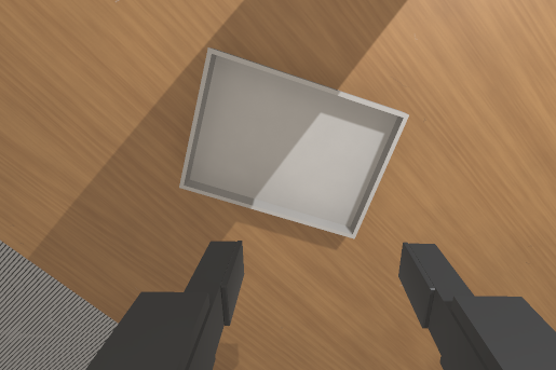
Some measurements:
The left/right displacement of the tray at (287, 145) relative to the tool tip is 21 millimeters left.
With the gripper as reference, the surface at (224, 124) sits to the left.
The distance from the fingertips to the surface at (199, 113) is 145 millimeters.
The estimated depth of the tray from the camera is 241 millimeters.
